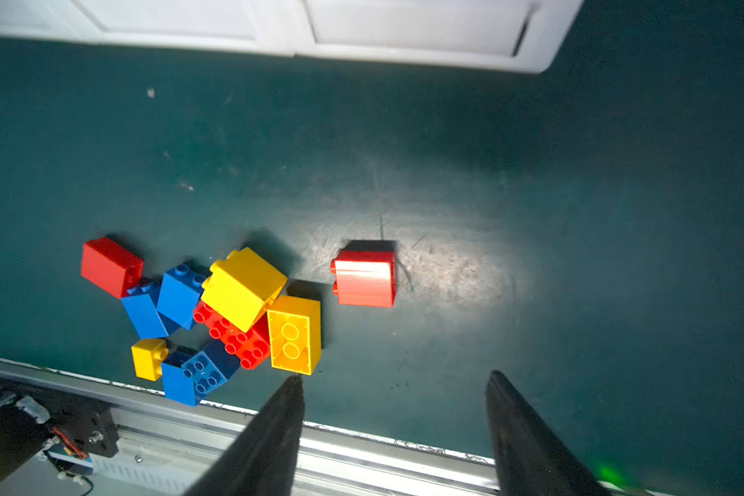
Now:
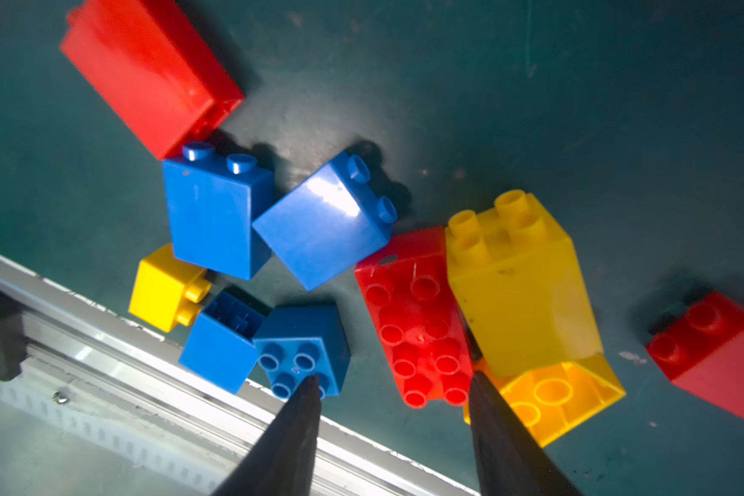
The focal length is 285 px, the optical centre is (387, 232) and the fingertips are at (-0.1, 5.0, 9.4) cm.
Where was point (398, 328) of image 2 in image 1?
[217, 329]
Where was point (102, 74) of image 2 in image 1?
[92, 277]
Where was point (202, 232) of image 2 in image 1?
[144, 322]
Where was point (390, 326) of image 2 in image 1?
[212, 329]
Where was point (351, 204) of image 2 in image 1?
[182, 285]
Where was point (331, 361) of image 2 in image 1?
[215, 362]
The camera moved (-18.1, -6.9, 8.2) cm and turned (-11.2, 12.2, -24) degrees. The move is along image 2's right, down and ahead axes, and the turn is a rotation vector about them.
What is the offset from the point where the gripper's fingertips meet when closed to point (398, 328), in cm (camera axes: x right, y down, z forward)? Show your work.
Match in image 1: (217, 329)
Lens distortion: small
Without the rotation = (217, 329) rotated by (11.2, -12.2, 24) degrees = (110, 181)
Parallax in x = 110 − 398 = -288 px
Pixels from centre = 110 − 387 = -277 px
Depth = (focal length × move right − pixels from centre × move ahead) / parallax = (285 × (-18.1) − (-277) × 8.2) / (-288) = (-5158.5 − (-2271.4)) / (-288) = -2887.1 / (-288) = 10.0 cm
Right of the camera ≈ 0.4 cm
Down from the camera ≈ 3.2 cm
From the fingertips = (right, down, depth) − fingertips = (0.4, 3.2, 10.0) − (-0.1, 5.0, 9.4) = (0.5, -1.8, 0.6) cm
Would the fingertips close on that exact spot? maybe
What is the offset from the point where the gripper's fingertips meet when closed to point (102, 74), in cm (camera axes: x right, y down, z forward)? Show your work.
Match in image 1: (92, 277)
Lens distortion: small
Without the rotation = (92, 277) rotated by (11.2, -12.2, 24) degrees = (-64, 43)
Parallax in x = -64 − 102 = -166 px
Pixels from centre = -64 − 387 = -451 px
Depth = (focal length × move right − pixels from centre × move ahead) / parallax = (285 × (-18.1) − (-451) × 8.2) / (-166) = (-5158.5 − (-3698.2)) / (-166) = -1460.3 / (-166) = 8.8 cm
Right of the camera ≈ -8.9 cm
Down from the camera ≈ -4.6 cm
From the fingertips = (right, down, depth) − fingertips = (-8.9, -4.6, 8.8) − (-0.1, 5.0, 9.4) = (-8.8, -9.6, -0.6) cm
Would the fingertips close on that exact spot? no
